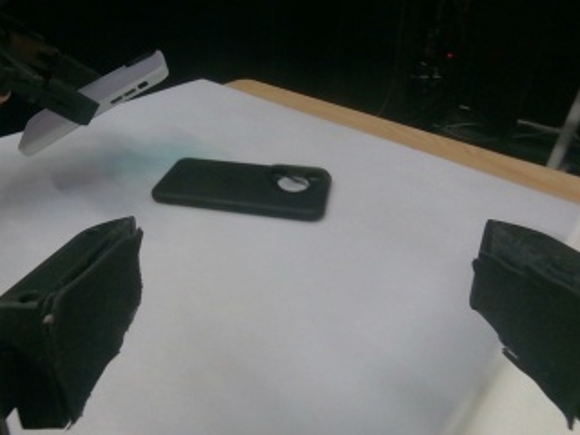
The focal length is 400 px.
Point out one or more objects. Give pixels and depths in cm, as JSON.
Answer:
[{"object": "case", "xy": [129, 84], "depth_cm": 32.0}, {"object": "black phone", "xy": [245, 189], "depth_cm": 36.6}]

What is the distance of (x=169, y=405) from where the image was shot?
0.689ft

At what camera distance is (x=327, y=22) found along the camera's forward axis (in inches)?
58.22

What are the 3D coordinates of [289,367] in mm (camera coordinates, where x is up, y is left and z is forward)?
(-87, 1, 230)

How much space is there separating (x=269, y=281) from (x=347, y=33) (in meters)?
1.447

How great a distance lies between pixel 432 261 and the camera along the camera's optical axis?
1.000 feet

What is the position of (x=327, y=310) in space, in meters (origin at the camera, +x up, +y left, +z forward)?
(-0.062, -0.024, 0.265)

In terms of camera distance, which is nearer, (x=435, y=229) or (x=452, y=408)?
(x=452, y=408)

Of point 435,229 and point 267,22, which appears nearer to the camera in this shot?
point 435,229

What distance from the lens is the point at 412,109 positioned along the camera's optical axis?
5.830 feet

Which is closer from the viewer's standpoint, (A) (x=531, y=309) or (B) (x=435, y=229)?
(A) (x=531, y=309)

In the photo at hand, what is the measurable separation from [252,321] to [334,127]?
0.318 metres

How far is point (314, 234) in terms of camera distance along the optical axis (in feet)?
1.079

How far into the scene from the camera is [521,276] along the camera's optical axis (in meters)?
0.080

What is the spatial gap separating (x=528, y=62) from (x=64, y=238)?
1.657 meters

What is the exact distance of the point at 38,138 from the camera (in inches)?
12.62

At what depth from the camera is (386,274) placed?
11.51 inches

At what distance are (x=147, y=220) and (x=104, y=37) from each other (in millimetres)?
1041
